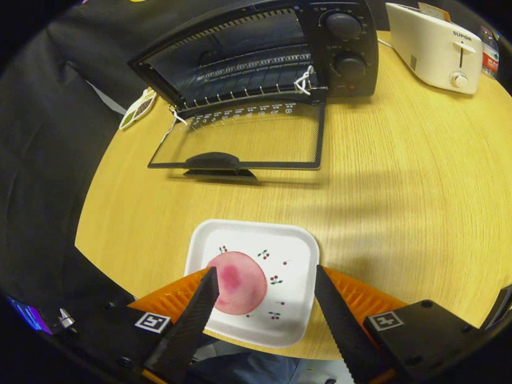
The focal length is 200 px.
Between the spot at pixel (256, 312) and the black toaster oven at (339, 47), how far is it (centimetres)?
34.2 cm
Between the white square plate at (290, 260) and the wooden table at (426, 196), how far is it (centimetres)?
16.0 cm
Between the spot at pixel (433, 150) and the spot at pixel (356, 133), how far is it (centimetres)?
10.4 cm
Between the spot at pixel (240, 163) and the spot at pixel (307, 261), how far is it (centimetres)?
13.3 cm
Between the spot at pixel (296, 138) and the spot at pixel (165, 213), how far is it (centimetres)?
22.4 cm
